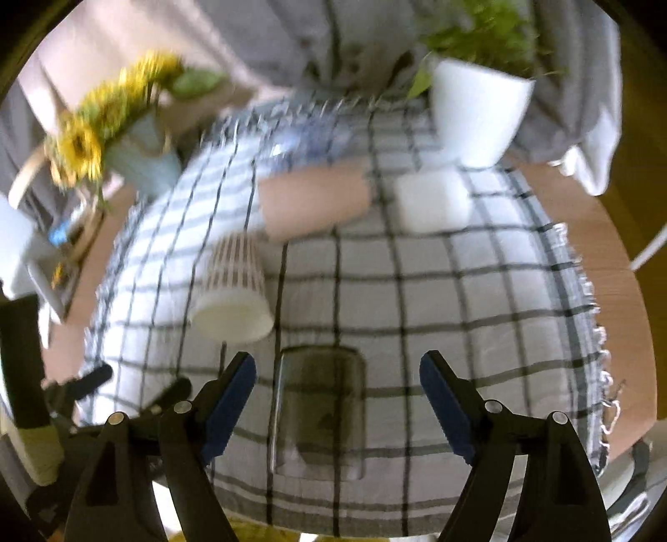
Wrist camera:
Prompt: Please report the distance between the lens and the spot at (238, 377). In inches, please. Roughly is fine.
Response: Along the camera's viewing axis, the spot at (238, 377) is 4 in out.

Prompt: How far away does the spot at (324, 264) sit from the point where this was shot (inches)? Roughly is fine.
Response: The camera sees the spot at (324, 264) at a depth of 10 in.

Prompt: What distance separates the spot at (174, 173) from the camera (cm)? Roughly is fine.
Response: In camera coordinates, the spot at (174, 173) has a depth of 38 cm.

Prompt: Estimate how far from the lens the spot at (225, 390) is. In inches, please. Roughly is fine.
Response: Measured from the camera, the spot at (225, 390) is 3 in away.

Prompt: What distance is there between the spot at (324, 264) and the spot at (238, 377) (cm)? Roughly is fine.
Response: The Euclidean distance from the spot at (324, 264) to the spot at (238, 377) measures 18 cm.

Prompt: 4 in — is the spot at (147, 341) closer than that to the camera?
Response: Nope.

